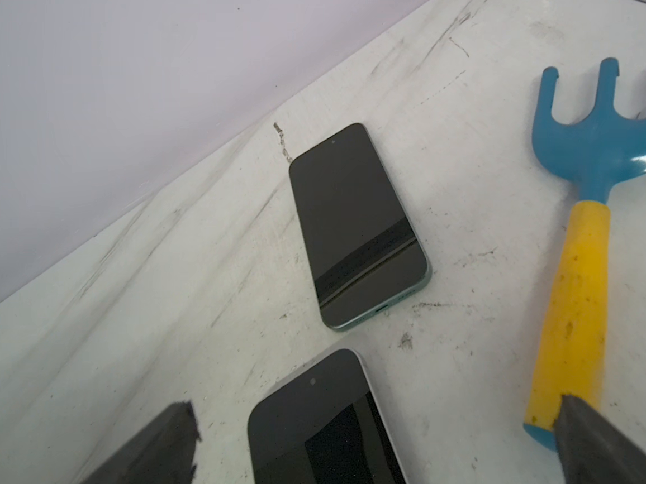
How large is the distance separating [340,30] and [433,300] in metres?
0.301

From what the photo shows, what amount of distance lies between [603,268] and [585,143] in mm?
69

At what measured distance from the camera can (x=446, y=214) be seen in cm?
22.9

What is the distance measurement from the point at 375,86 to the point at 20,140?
1.080 ft

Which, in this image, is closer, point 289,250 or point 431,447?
point 431,447

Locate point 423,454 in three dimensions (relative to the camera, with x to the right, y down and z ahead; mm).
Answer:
(47, 90, 177)

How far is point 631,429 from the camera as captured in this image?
13.9cm

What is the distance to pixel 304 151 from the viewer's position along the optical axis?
0.328 m

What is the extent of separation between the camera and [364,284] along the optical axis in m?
0.227

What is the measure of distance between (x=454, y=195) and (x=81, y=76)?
340mm

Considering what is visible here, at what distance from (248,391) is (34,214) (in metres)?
0.334

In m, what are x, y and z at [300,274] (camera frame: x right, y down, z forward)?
(-0.014, 0.020, 0.265)

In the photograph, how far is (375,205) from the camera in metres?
0.249

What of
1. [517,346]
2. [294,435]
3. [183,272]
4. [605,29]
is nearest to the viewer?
[517,346]

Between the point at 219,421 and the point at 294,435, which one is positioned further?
the point at 219,421

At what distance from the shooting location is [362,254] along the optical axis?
9.30 inches

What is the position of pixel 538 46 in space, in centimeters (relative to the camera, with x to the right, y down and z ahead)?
(16.2, -13.7, 25.4)

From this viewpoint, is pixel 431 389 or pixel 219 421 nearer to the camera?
pixel 431 389

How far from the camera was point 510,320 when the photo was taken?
7.11 inches

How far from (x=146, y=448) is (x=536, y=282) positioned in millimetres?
174

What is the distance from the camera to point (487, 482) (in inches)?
6.23

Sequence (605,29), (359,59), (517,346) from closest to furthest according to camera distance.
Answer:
1. (517,346)
2. (605,29)
3. (359,59)

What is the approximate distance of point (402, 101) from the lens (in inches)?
11.73
